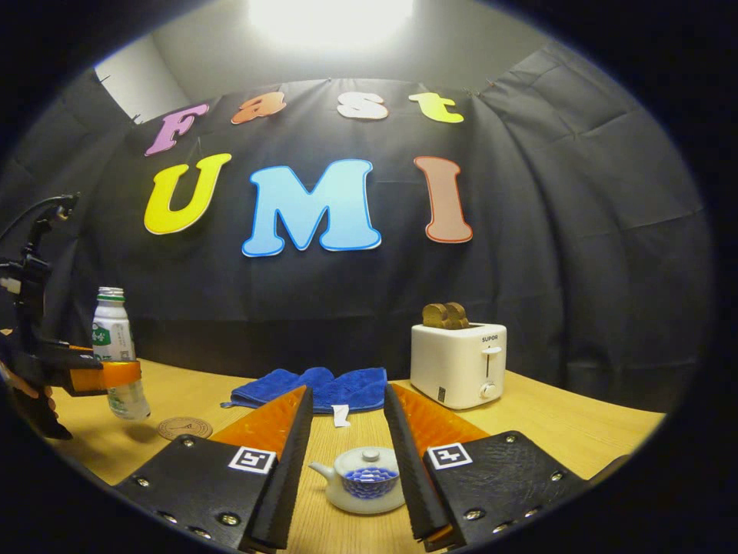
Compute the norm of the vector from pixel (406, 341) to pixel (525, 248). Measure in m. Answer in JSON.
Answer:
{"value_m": 0.492}
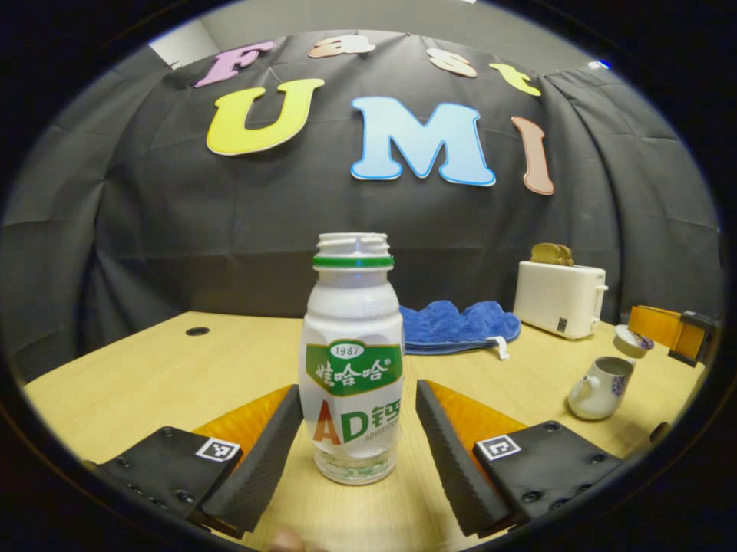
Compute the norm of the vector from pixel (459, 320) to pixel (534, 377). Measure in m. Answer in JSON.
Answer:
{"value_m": 0.224}
